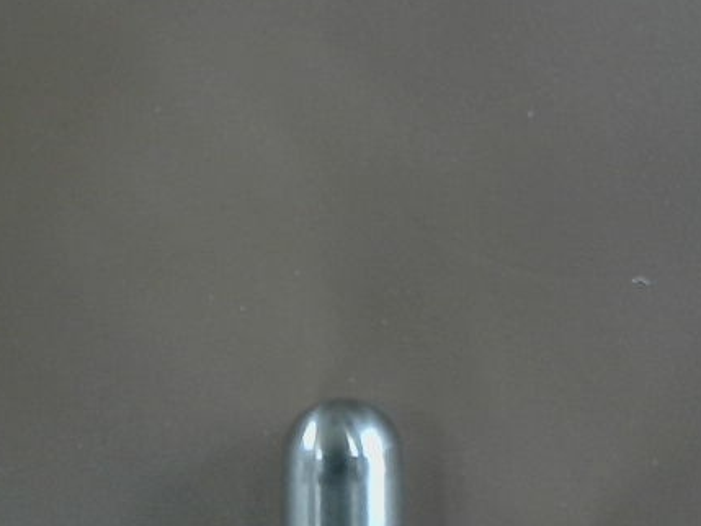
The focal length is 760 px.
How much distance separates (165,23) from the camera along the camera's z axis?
0.168 m

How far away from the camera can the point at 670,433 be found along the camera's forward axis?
0.519ft

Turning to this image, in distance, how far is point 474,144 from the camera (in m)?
0.161

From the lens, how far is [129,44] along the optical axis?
16.9cm

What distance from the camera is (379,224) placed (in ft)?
0.538

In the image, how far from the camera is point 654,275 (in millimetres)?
157

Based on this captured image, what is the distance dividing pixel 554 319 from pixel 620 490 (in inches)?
1.51

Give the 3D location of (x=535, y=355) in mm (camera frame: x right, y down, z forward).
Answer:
(39, 20, 161)

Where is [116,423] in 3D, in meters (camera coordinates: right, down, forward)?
(-0.052, 0.036, 0.173)

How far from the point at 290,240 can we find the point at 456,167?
40 millimetres

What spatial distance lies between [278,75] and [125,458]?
0.091 m

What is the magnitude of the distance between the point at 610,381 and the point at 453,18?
0.084m

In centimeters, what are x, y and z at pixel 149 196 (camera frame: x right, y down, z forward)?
(-4.5, -1.5, 17.0)

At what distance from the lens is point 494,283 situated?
161 millimetres

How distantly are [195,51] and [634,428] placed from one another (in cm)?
12.5

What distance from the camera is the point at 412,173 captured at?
16.3 cm

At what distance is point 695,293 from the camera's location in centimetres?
15.6

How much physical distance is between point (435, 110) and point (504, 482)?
0.081 meters
